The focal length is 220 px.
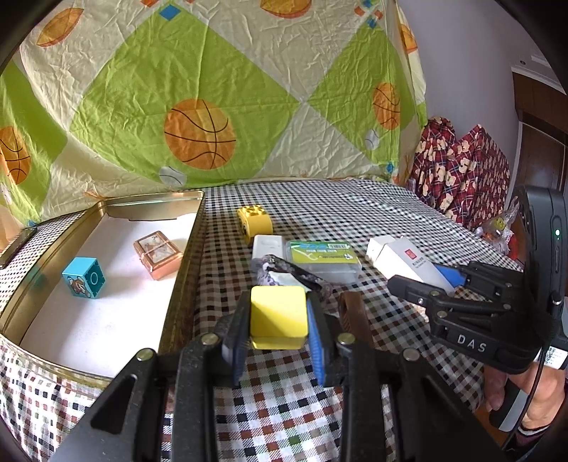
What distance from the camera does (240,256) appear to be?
0.851 feet

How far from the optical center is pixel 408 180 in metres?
0.720

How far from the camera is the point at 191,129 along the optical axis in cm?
37.7

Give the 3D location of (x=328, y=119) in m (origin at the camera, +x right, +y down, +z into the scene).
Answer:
(0.132, -0.319, 0.483)

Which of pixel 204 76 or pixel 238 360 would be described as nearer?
pixel 238 360

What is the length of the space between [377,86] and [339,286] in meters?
0.621

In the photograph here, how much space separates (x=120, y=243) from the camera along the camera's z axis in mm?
250

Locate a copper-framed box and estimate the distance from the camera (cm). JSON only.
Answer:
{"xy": [158, 254], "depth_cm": 21.0}

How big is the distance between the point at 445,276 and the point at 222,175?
0.460 metres

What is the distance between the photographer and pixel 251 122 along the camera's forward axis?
1.379 ft

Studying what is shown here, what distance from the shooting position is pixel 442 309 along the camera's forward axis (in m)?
0.108

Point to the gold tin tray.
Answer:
(177, 269)

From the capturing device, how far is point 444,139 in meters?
0.636

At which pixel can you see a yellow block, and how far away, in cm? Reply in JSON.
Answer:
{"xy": [279, 316], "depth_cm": 10.4}

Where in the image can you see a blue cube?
[85, 277]

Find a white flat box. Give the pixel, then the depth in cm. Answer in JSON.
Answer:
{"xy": [268, 245], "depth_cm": 24.6}

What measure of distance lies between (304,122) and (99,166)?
492 mm

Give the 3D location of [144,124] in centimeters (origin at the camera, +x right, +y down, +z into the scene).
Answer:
(-26.9, -23.8, 32.8)

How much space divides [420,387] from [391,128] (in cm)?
72.7

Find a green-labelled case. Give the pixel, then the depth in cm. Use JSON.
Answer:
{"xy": [323, 259], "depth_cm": 22.0}

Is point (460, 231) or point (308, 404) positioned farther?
point (460, 231)

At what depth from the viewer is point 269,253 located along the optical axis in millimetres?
234

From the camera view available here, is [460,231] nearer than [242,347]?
No
